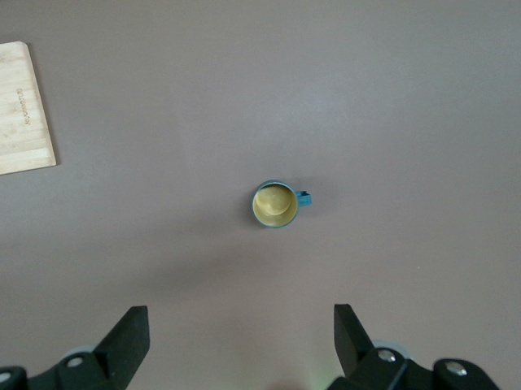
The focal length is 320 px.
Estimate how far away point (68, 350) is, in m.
0.684
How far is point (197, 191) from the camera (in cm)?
63.9
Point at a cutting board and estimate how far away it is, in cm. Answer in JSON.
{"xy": [26, 146], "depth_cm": 62.5}
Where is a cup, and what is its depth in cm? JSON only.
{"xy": [275, 202], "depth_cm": 63.4}
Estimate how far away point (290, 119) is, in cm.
61.9
